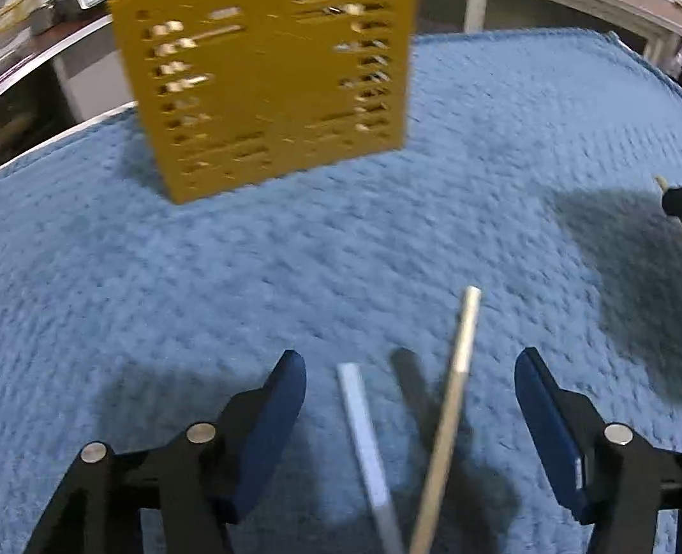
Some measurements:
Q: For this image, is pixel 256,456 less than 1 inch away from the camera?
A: No.
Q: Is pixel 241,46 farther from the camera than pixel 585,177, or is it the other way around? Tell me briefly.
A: Comparing pixel 241,46 with pixel 585,177, the object at greater depth is pixel 585,177.
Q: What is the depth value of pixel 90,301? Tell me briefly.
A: Pixel 90,301 has a depth from the camera of 7 inches.
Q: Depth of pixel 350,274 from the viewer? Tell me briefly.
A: The range from the camera to pixel 350,274 is 7 inches.
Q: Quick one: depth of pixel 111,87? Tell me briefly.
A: The z-distance from the camera to pixel 111,87 is 32 inches.
